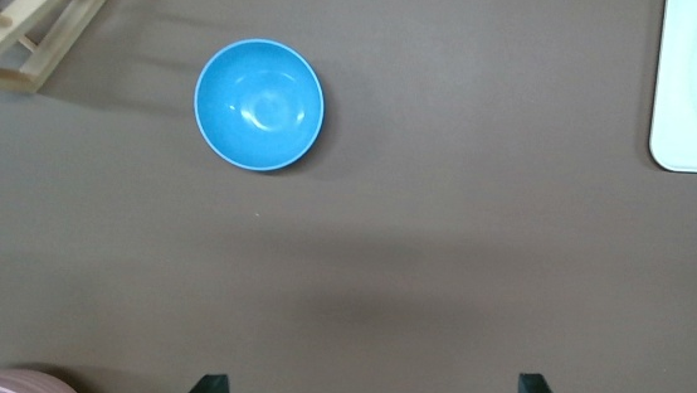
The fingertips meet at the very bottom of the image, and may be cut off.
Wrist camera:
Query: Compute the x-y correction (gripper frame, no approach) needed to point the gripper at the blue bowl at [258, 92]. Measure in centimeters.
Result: left by 15 cm and up by 15 cm
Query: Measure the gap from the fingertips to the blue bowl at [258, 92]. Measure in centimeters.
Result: 44 cm
